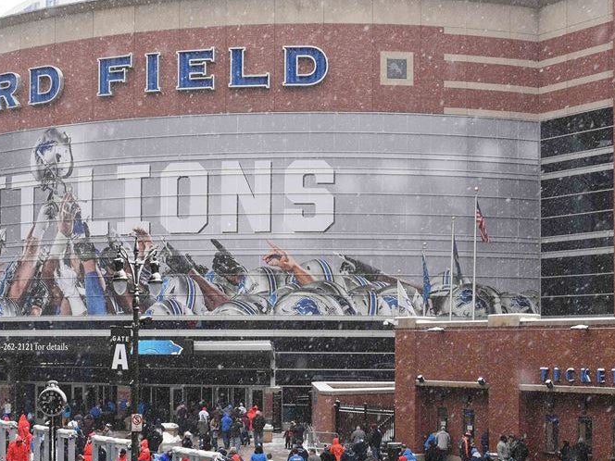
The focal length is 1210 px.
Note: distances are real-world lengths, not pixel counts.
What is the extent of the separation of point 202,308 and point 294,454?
33.6 m

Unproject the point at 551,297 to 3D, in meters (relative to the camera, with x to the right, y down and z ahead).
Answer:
(14.04, 3.87, 70.81)

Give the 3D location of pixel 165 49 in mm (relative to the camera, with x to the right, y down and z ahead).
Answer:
(-8225, -10488, 69646)

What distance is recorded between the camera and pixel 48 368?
71503mm

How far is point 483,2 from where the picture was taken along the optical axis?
2771 inches

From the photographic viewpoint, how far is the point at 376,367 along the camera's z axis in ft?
219

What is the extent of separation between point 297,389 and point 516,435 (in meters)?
23.8

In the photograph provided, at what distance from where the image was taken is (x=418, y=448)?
48066 millimetres

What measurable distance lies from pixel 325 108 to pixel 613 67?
51.7 feet

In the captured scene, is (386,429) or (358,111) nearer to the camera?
(386,429)

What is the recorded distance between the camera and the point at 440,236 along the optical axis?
68440 mm

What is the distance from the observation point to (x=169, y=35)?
69590mm

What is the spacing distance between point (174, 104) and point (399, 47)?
43.4ft

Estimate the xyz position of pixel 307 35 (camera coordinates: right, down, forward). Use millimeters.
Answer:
(-29, -11034, 68495)

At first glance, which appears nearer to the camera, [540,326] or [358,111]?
[540,326]

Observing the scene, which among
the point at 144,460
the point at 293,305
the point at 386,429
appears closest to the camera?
the point at 144,460

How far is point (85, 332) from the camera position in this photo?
228 feet

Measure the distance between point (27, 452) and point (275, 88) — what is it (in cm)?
3423

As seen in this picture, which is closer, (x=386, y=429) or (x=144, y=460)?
(x=144, y=460)

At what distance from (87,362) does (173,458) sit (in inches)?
1453

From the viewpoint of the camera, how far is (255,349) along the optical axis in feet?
214

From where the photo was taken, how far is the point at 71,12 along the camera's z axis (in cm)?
7165

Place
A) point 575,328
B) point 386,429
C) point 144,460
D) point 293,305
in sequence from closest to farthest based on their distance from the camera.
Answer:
point 144,460 < point 575,328 < point 386,429 < point 293,305
